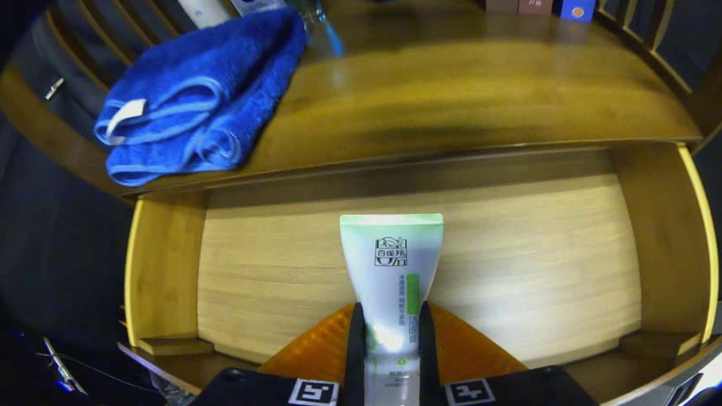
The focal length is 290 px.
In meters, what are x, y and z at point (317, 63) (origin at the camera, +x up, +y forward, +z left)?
(0.139, 0.222, 0.042)

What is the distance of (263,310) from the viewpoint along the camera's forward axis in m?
0.268

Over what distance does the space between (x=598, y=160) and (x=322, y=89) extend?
0.276 m

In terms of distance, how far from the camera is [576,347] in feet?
0.539

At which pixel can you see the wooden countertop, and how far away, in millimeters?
(458, 88), 166 millimeters

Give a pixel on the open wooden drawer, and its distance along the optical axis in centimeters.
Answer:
(528,264), 20.9 centimeters

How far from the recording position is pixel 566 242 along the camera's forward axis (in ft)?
0.667

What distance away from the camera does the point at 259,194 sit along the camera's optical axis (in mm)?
321

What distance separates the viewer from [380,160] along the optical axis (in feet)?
0.526

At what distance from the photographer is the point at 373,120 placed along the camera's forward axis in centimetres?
17.3

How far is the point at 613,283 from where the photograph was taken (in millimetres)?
173

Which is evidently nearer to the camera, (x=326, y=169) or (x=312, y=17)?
(x=326, y=169)

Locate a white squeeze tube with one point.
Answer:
(391, 281)

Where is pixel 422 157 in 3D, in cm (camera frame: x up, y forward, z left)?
(2.9, 15.4, -3.4)

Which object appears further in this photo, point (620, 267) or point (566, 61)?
point (620, 267)

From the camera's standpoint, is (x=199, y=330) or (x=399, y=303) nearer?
(x=399, y=303)

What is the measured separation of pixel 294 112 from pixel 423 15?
0.580ft

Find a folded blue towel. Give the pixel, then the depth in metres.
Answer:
[195,98], 0.162 metres

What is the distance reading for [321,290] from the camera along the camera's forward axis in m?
0.258

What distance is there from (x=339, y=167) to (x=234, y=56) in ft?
0.386

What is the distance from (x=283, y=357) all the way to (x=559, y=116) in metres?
0.203
